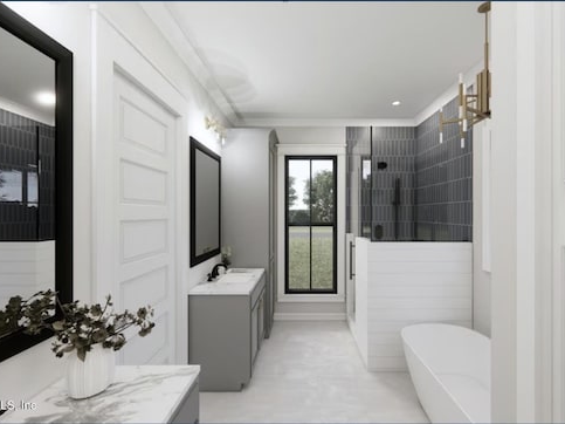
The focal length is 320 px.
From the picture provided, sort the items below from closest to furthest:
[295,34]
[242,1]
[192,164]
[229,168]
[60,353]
[242,1] → [295,34] → [60,353] → [192,164] → [229,168]

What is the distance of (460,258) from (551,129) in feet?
8.45

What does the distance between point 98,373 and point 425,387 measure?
1.88 meters

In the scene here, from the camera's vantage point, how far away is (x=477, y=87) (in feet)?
4.92

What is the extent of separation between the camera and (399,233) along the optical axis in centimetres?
370

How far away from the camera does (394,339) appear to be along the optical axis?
273 cm

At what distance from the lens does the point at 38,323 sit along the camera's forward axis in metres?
0.99

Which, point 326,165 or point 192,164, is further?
point 326,165

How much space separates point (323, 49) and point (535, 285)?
0.63 m

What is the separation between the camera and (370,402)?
2.31m

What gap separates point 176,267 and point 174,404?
1147 millimetres

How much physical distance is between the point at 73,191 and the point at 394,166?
131 inches

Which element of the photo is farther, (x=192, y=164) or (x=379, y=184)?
(x=379, y=184)

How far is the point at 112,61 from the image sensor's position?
1.23 meters

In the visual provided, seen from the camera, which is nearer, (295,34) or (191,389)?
(295,34)

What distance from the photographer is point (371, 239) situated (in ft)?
9.13

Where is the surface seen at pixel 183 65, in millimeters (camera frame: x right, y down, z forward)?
(-175, -261, 583)

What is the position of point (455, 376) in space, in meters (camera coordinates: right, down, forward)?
(1.34, 1.27, 2.39)

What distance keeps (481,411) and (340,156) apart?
2.94 metres

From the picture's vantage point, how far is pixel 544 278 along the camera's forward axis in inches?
15.3

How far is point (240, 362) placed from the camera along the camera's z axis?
248cm

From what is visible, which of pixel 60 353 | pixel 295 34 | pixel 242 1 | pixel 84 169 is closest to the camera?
pixel 242 1

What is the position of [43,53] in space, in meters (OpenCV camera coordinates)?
(-0.75, -0.50, 1.06)
